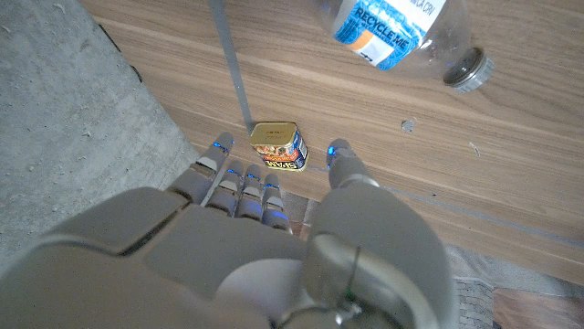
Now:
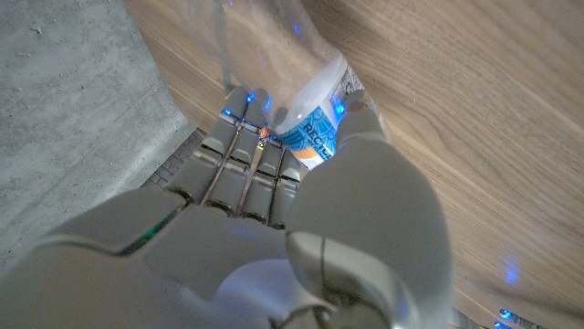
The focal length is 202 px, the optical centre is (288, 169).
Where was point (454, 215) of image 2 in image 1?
[522, 170]
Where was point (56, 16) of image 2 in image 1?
[99, 118]
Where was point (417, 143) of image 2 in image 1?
[460, 111]
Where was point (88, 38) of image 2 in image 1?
[125, 126]
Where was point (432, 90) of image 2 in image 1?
hidden
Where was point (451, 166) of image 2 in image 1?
[505, 121]
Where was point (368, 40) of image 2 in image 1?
hidden
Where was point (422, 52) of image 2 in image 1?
hidden
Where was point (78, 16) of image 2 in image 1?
[115, 111]
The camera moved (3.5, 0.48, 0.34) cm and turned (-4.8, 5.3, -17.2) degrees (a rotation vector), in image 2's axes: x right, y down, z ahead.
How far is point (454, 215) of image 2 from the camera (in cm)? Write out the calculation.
In image 1: (522, 170)
Lens distortion: small
With the camera's turn undone = (522, 170) rotated by (4.8, -5.3, 17.2) degrees = (474, 214)
Disparity in x = 474 - 454 = 20 px
Pixels from centre = 474 - 288 = 186 px
Depth = (focal length · move right - pixels from centre · move ahead) / disparity = (202 · 3.5 - 186 · 0.34) / 20 = (707 - 63.24) / 20 = 643.76 / 20 = 32.2 cm
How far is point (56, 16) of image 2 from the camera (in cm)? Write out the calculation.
In image 1: (99, 118)
Lens distortion: small, but non-square pixels can throw off triangulation
Estimated depth ≈ 30.3 cm
